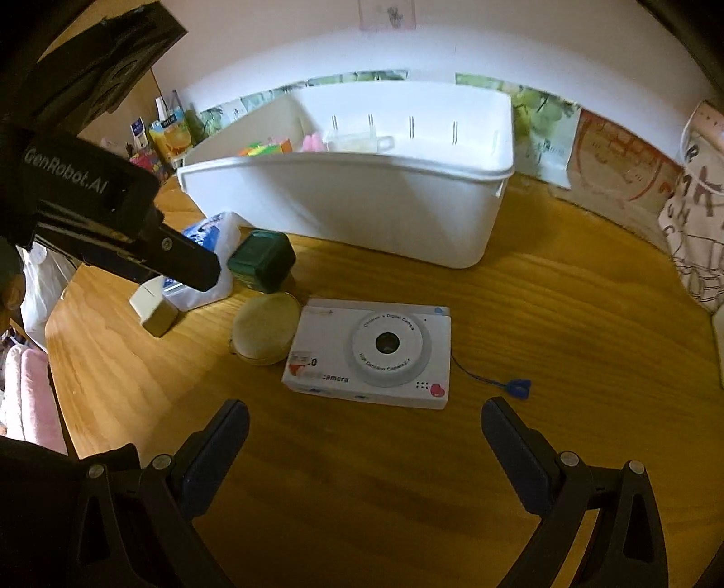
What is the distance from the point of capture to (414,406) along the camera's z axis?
14.3 cm

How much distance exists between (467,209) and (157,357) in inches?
10.21

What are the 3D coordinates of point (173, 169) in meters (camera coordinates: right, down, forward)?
(-0.424, -0.329, 0.435)

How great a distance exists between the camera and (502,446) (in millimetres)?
84

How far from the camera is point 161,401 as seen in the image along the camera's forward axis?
0.549ft

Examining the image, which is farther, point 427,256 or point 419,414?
point 427,256

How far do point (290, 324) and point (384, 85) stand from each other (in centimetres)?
32.5

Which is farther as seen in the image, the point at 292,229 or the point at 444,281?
the point at 292,229

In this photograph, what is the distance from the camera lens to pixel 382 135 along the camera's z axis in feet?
1.074

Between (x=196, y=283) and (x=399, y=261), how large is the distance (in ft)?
0.474

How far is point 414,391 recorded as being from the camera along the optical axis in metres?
0.134

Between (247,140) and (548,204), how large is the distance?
363 millimetres

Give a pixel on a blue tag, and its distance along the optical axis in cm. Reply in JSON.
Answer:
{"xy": [516, 388], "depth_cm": 14.2}

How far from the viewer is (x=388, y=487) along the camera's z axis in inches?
5.02

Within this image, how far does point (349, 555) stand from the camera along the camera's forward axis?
0.108m

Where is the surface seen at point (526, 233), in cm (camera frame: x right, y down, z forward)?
(14.0, -7.5, 20.7)

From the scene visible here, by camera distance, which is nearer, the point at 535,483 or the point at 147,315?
the point at 535,483

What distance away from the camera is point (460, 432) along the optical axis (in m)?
0.138
